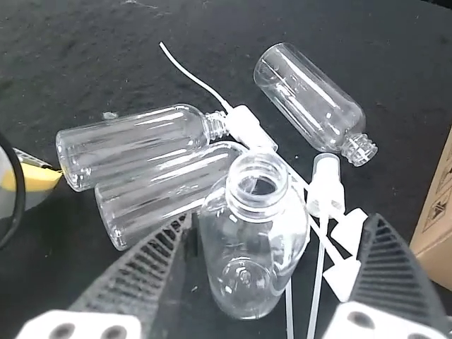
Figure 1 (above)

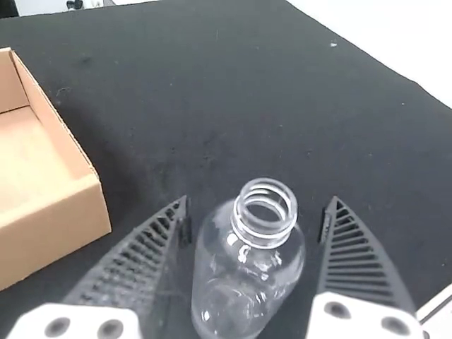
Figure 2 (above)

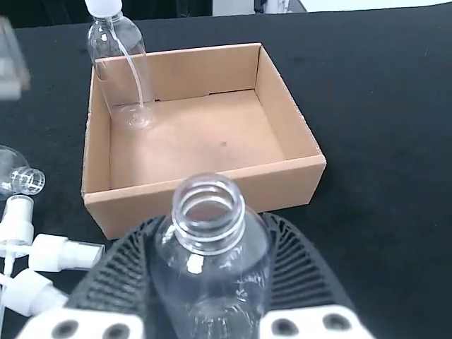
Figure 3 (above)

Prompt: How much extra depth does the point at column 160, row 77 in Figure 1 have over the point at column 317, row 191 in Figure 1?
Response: 0.074 meters more distance.

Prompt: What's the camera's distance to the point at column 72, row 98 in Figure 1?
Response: Estimated at 0.260 meters.

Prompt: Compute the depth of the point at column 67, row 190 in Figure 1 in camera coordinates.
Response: I'd estimate 0.216 meters.

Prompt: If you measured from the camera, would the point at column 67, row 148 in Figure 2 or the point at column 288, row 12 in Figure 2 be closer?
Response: The point at column 67, row 148 in Figure 2, it seems.

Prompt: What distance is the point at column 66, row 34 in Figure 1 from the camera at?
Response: The camera is 0.306 meters from the point at column 66, row 34 in Figure 1.

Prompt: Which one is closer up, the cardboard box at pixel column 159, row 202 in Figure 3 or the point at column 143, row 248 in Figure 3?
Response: Going with the point at column 143, row 248 in Figure 3.

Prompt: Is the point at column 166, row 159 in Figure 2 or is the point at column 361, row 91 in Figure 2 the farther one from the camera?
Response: Probably the point at column 361, row 91 in Figure 2.

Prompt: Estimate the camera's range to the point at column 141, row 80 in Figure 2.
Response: It's about 0.303 meters away.

